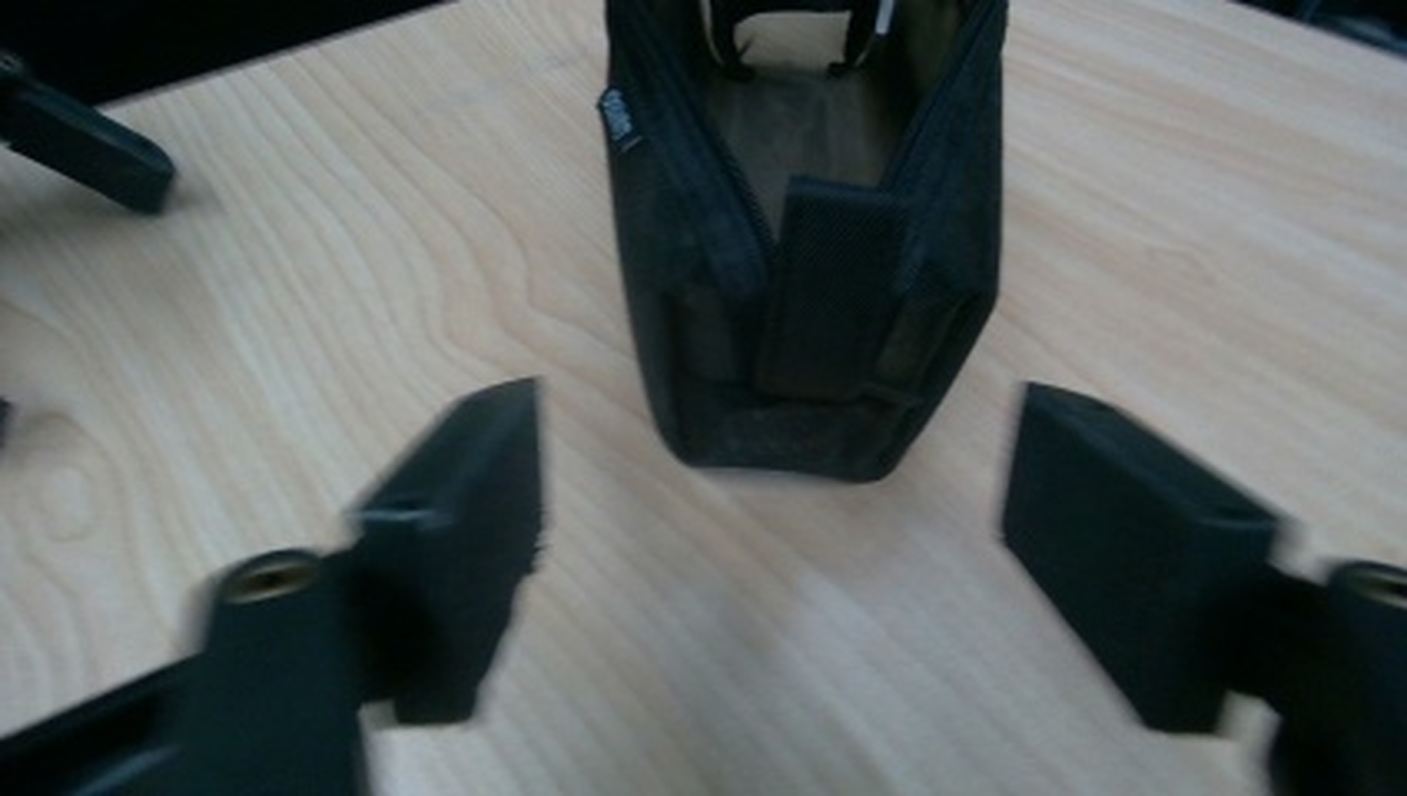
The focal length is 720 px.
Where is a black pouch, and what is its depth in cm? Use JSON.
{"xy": [808, 323], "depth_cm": 12.2}
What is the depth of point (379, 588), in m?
0.067
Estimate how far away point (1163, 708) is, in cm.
7.2
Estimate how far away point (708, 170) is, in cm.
13.6
